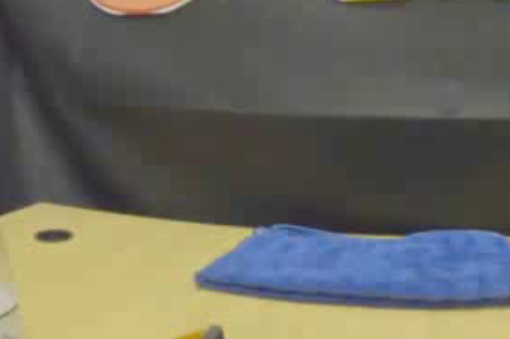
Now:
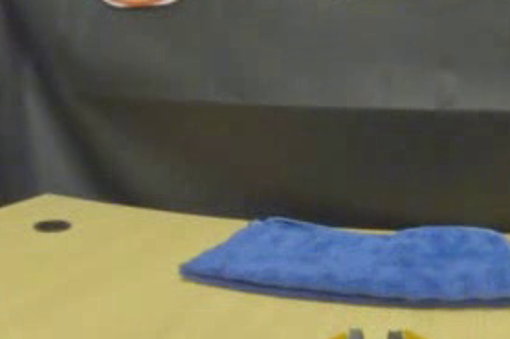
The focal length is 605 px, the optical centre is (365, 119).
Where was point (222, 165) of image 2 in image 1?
[221, 173]
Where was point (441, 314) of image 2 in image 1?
[457, 313]
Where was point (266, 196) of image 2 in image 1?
[265, 204]
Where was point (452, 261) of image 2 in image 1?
[462, 263]
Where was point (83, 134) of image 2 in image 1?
[76, 142]
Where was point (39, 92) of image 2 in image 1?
[29, 99]
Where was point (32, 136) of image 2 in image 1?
[22, 144]
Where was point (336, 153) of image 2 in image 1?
[337, 160]
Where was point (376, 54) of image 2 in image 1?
[378, 63]
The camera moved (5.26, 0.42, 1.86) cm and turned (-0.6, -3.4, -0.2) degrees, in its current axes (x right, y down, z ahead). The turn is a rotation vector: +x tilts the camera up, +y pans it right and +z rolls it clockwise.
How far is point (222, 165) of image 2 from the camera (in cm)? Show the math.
Match in image 1: (221, 173)
Lens distortion: too large to triangulate
Estimated depth ~ 93.6 cm
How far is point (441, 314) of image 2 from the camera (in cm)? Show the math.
Match in image 1: (457, 313)
Lens distortion: too large to triangulate
Estimated depth ~ 53.8 cm
